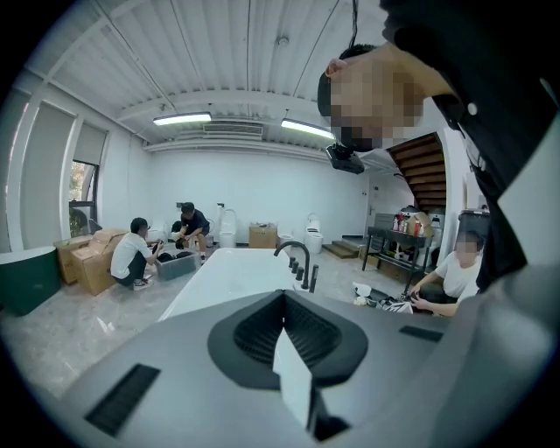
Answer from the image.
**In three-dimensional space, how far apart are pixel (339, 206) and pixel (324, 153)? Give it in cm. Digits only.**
161.5

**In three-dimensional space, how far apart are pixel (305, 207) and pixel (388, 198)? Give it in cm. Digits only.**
339.9

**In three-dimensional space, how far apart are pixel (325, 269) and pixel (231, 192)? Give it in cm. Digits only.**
276.4

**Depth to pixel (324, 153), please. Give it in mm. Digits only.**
3030

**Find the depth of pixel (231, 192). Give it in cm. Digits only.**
313.6

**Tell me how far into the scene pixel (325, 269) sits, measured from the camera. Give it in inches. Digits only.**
94.4

